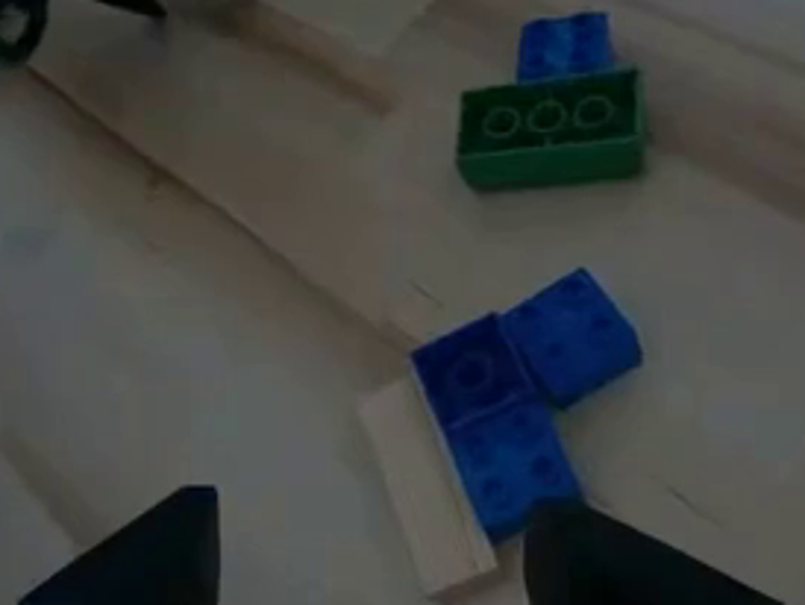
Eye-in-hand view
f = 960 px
Operator: How about the green brick at (550, 133), does it exceed 2.4 cm across? Return a boolean.
Robot: true
Operator: Is the blue brick at (568, 330)'s width bigger than 2.3 cm? Return a boolean.
Robot: true
Operator: Length of the green brick at (550, 133)?
Robot: 6.3 cm
Operator: Distance between the blue brick at (568, 330) and the green brick at (550, 133) please
Robot: 7.7 cm
